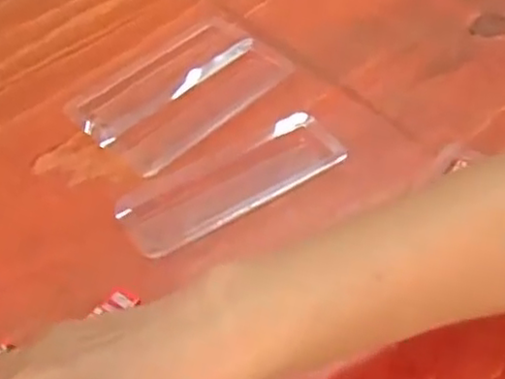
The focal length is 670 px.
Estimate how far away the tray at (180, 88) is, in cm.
44.5
